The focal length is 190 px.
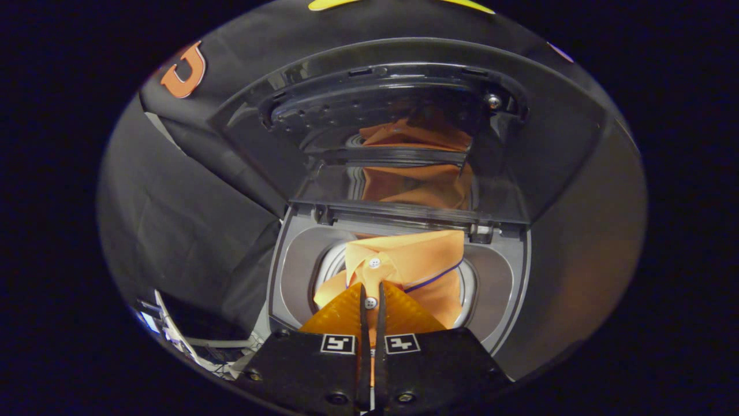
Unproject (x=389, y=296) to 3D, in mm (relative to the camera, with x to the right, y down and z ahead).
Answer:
(10, 66, 111)

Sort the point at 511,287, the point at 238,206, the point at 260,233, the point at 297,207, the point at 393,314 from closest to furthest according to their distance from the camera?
the point at 393,314
the point at 511,287
the point at 297,207
the point at 238,206
the point at 260,233

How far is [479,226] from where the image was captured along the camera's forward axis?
198 mm

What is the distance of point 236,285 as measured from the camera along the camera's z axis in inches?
37.20

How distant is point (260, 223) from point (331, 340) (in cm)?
107.9

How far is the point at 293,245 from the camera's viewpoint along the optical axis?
0.242 m

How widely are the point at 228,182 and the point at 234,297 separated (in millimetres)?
1060

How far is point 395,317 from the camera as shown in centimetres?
8.6

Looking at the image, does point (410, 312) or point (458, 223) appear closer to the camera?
point (410, 312)

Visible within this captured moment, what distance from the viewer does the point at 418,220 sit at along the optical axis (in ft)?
0.727

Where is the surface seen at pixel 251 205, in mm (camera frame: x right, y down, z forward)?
(-650, -27, 824)

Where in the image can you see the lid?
[398,115]

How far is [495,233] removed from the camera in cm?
19.4

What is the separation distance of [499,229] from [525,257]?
0.058 metres

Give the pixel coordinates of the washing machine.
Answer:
[507,288]

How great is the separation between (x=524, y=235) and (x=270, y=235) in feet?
3.963

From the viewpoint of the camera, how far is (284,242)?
0.249m

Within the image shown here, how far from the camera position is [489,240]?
194 millimetres

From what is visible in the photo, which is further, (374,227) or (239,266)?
(239,266)
